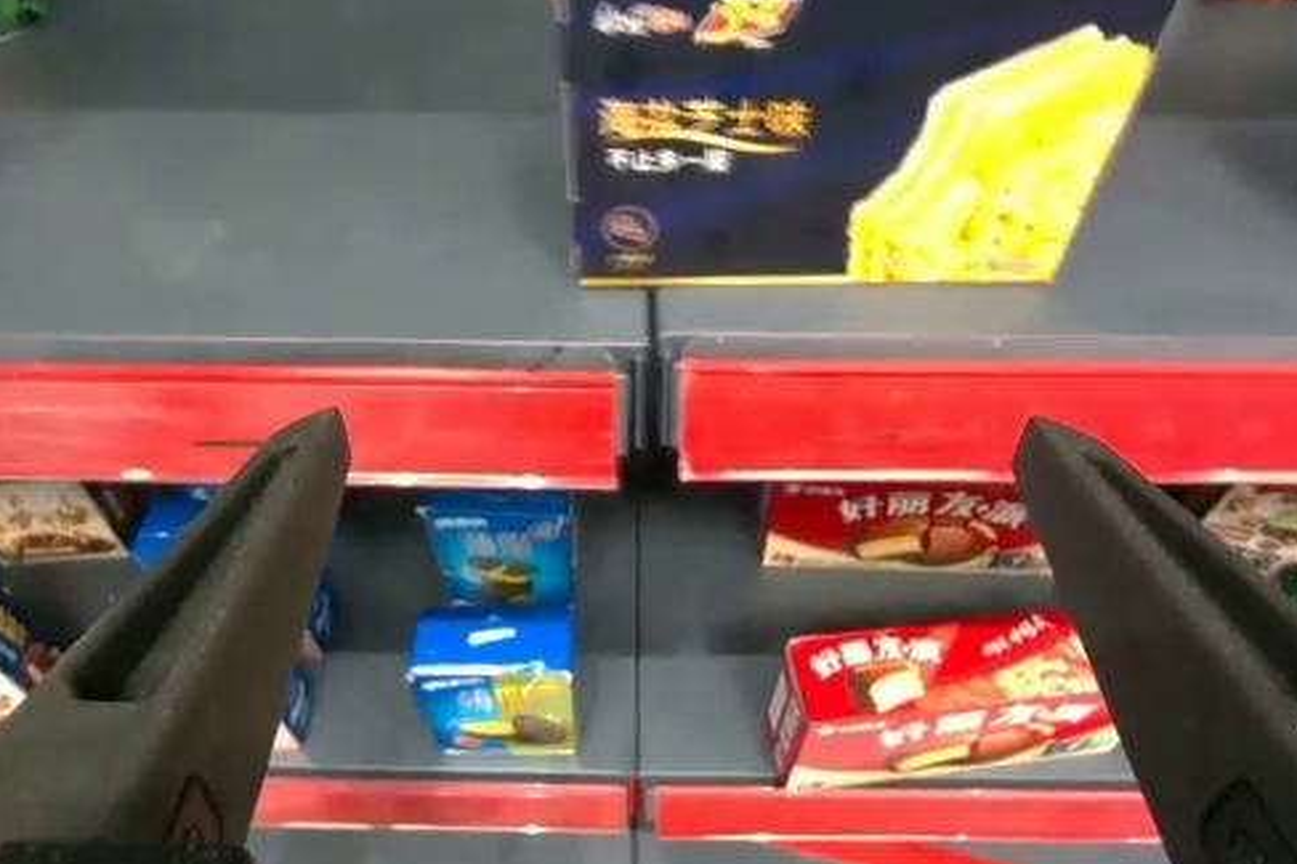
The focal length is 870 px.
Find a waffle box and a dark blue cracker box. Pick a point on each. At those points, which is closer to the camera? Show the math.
Waffle box: pixel (827, 134), depth: about 24.2 cm
Dark blue cracker box: pixel (503, 533), depth: about 59.1 cm
Comparison: 24.2 < 59.1
Closer to the camera: waffle box
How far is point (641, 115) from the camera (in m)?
0.239
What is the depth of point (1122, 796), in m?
0.577
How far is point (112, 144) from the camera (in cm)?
35.0
